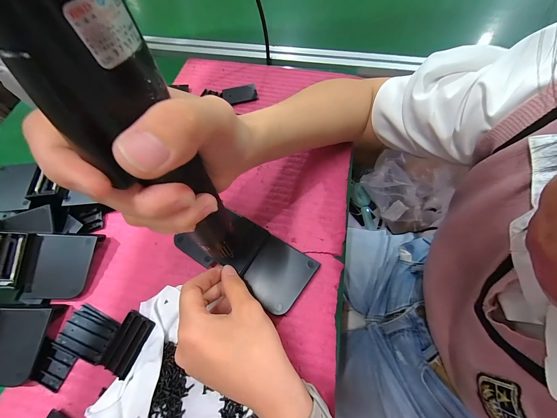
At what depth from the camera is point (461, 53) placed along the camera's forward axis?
0.22 m

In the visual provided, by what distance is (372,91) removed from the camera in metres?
0.28

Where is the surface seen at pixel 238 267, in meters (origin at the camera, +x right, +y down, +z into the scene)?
(-0.042, 0.062, 0.248)

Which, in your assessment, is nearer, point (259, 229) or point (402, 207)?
point (259, 229)

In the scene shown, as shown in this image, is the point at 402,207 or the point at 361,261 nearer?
the point at 361,261

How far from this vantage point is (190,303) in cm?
19.0

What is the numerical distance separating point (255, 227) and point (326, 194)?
0.11m

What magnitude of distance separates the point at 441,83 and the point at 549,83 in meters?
0.08

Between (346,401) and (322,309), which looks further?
(346,401)

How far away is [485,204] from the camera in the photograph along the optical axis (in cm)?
21.7

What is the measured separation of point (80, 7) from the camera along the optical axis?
0.06 metres

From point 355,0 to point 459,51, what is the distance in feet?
3.22

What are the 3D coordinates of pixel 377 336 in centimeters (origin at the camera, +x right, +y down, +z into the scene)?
(17.8, 22.9, 42.1)

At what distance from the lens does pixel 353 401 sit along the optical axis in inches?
16.69

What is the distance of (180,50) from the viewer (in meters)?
0.47

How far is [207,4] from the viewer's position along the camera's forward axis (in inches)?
43.93

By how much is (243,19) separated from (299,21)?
35.2 centimetres

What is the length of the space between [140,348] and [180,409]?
69 mm

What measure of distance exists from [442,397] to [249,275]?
0.34 meters

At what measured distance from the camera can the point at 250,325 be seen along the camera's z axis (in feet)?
0.60

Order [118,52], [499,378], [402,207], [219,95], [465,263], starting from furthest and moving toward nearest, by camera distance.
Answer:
[402,207]
[219,95]
[465,263]
[499,378]
[118,52]

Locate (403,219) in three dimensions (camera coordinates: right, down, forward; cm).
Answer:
(42.1, 3.5, 78.6)

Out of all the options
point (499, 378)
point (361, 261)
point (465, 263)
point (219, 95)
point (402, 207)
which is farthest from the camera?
point (402, 207)
